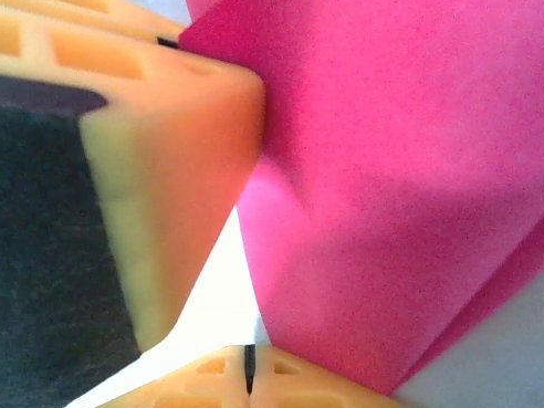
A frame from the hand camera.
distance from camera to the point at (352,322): 3 inches
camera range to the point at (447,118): 2 inches
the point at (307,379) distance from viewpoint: 3 inches
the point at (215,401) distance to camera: 3 inches
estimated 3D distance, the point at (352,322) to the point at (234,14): 2 inches
